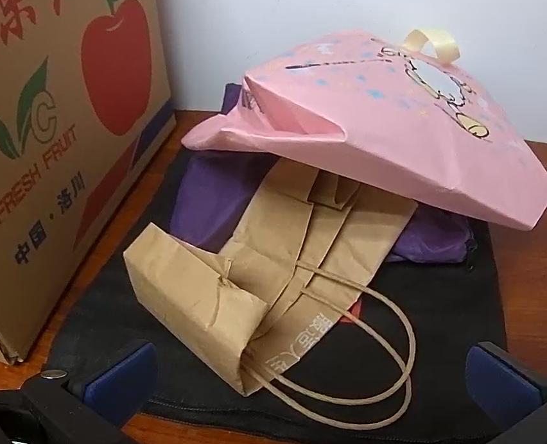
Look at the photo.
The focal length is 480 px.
Q1. Range to the spot at pixel (87,52), in centimeters? Format: JSON
A1. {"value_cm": 42.9}

Q2. From this vantage point, how far off is the spot at pixel (275,88), in centimeters? Format: JSON
A2. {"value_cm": 32.4}

Q3. Of the two, the spot at pixel (284,252) and the spot at pixel (420,355), which is closest to the camera? Format: JSON
A3. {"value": "spot at pixel (420,355)"}

